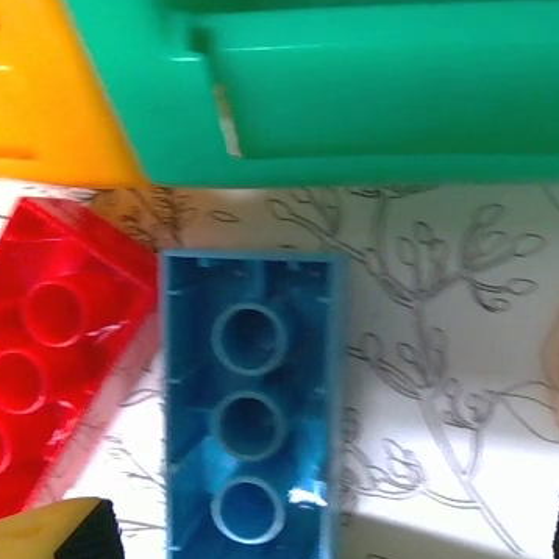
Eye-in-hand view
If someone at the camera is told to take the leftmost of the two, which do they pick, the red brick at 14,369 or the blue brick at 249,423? the red brick
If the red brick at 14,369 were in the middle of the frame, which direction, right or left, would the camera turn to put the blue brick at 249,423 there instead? right
